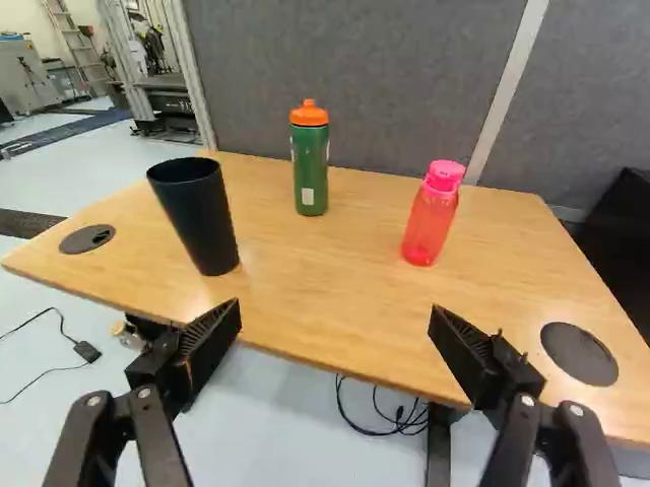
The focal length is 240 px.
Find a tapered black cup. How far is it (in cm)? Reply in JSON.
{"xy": [205, 224], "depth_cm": 34.2}
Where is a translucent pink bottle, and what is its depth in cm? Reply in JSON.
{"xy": [429, 224], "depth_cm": 37.7}
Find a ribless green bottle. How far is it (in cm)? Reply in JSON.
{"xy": [310, 172], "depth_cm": 47.8}
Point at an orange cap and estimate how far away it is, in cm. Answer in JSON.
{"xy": [310, 114], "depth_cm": 42.2}
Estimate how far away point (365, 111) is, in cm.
67.7
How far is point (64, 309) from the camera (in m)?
1.146
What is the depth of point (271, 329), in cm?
34.0
